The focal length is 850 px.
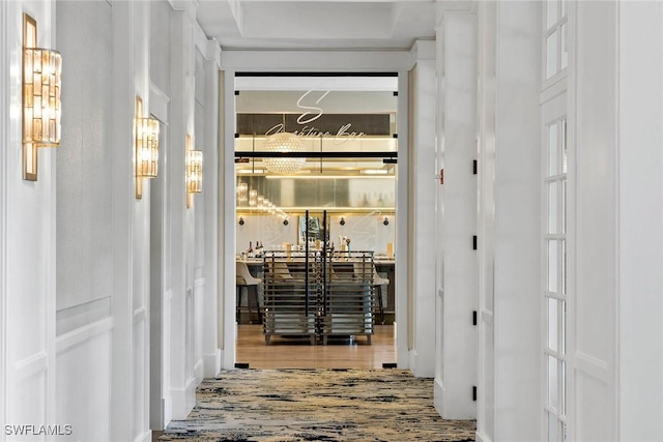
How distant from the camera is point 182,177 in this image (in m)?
6.21

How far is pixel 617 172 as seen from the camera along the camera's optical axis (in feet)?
8.25

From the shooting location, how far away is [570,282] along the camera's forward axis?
2.98 meters

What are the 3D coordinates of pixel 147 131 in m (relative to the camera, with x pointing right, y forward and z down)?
(-1.03, 4.75, -0.50)

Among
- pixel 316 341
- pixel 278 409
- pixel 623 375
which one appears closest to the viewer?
pixel 623 375

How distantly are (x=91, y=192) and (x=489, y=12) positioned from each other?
236 cm

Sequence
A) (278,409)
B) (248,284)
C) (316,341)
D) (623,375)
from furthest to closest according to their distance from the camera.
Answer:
1. (248,284)
2. (316,341)
3. (278,409)
4. (623,375)

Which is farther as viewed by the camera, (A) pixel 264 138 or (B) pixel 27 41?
(A) pixel 264 138

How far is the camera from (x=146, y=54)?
484 centimetres

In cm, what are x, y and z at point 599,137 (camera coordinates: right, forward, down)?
(84, 268, -26)

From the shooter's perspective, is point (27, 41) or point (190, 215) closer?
point (27, 41)

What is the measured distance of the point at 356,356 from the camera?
9219 mm

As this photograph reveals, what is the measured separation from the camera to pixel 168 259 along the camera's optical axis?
6.11 meters

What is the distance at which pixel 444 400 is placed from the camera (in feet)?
20.2

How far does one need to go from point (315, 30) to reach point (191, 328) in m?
3.05

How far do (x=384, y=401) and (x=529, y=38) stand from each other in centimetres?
354

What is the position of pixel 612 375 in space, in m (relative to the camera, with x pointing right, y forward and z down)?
(0.84, 2.54, 0.46)

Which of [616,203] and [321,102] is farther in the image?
[321,102]

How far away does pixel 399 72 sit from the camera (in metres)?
8.43

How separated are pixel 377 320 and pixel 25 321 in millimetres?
9611

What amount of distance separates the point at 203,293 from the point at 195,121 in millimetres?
1646

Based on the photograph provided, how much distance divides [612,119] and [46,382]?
2.12 m

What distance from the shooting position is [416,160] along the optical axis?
7.99 m
